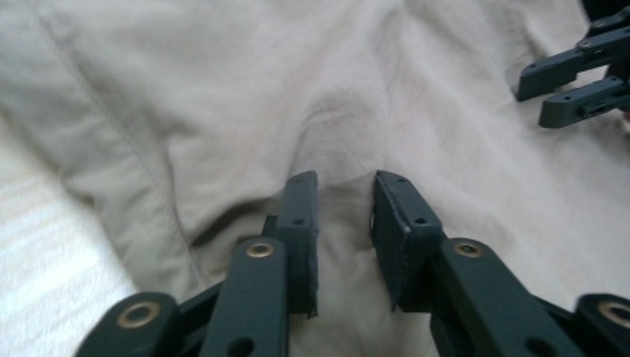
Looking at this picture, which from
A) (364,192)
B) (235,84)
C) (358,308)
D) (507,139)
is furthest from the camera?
(507,139)

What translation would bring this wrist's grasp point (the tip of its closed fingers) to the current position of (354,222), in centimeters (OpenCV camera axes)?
(0.5, 0.8, 0.4)

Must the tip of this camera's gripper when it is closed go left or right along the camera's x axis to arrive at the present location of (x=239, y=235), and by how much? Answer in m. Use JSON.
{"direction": "left", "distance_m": 0.033}

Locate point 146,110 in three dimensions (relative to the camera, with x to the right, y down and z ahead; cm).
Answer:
(-6.1, -2.4, 11.5)

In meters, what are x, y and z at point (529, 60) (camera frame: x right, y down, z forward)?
(0.172, -0.095, 0.257)

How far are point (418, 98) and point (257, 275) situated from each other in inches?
6.46

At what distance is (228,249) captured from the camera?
98 millimetres

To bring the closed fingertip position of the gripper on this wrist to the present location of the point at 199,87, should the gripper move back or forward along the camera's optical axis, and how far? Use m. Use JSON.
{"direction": "forward", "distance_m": 0.024}

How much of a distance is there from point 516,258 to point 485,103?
0.111 metres

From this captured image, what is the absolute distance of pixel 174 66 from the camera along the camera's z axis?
0.450 ft

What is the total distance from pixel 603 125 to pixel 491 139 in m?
0.124

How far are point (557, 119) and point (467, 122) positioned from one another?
6.3 cm

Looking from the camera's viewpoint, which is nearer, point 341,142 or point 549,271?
point 341,142

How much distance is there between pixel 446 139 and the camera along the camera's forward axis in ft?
0.611

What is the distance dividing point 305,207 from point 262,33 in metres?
0.124

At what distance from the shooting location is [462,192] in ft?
0.544

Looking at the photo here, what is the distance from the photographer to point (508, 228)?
0.164 metres

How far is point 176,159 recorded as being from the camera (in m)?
0.107

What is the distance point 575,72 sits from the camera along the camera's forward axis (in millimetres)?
219

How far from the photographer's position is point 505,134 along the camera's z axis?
8.30 inches

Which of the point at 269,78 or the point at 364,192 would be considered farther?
the point at 269,78

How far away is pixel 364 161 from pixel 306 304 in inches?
2.41

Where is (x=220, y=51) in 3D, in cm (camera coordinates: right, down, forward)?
(-4.7, -6.3, 16.0)

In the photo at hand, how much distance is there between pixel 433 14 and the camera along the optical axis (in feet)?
0.761

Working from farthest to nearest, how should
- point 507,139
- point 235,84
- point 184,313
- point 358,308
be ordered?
point 507,139 > point 235,84 > point 358,308 > point 184,313

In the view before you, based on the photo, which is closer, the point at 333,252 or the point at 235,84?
the point at 333,252

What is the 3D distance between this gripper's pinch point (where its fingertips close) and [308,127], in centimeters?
3.6
